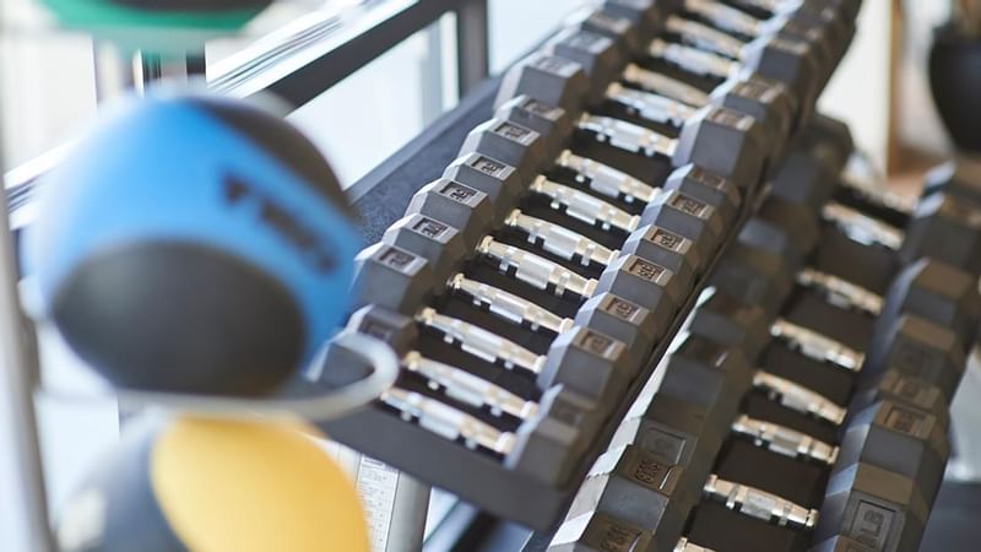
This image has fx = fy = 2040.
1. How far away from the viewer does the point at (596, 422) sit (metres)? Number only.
1.55
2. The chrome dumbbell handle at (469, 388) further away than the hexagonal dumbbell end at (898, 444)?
No
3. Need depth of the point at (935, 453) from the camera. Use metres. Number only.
1.89
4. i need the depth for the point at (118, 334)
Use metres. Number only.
1.14
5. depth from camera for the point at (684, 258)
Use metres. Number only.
1.76
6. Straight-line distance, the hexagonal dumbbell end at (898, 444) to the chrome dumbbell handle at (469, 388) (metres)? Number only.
0.49
